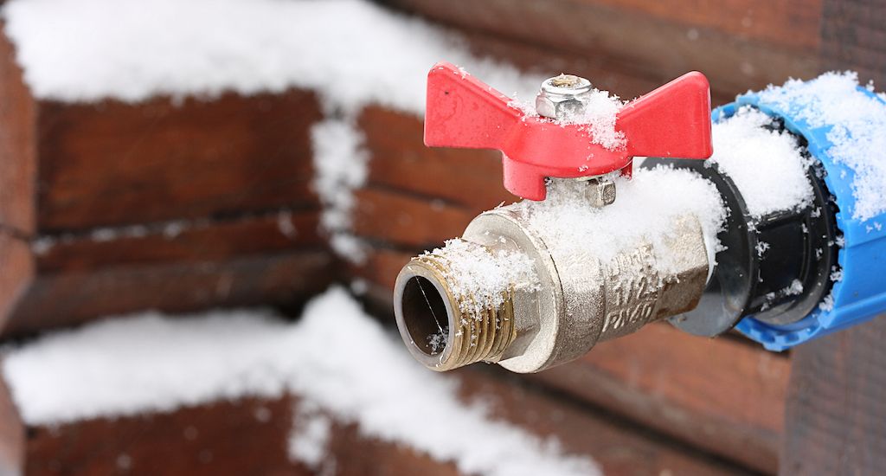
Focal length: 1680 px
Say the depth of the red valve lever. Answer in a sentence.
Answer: I'd estimate 289 millimeters.
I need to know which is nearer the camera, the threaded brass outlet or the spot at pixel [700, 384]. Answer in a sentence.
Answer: That would be the threaded brass outlet.
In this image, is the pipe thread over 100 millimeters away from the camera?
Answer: yes
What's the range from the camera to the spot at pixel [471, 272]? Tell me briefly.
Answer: About 289 millimeters from the camera.
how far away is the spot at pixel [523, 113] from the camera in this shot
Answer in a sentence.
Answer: The depth is 294 millimeters.
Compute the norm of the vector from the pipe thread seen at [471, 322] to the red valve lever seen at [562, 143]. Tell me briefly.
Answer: 35 millimeters
